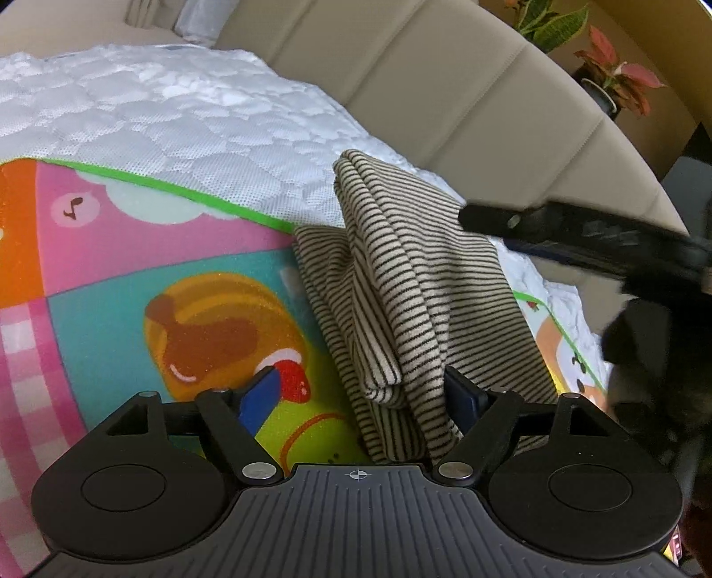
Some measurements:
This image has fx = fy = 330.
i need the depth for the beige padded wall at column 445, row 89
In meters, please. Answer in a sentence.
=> The distance between the camera and the beige padded wall at column 445, row 89 comes out to 0.473 m.
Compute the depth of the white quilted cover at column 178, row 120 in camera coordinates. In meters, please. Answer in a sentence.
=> The white quilted cover at column 178, row 120 sits 0.252 m from the camera.
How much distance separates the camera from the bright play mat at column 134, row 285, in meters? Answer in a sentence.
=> Looking through the camera, the bright play mat at column 134, row 285 is about 0.134 m away.
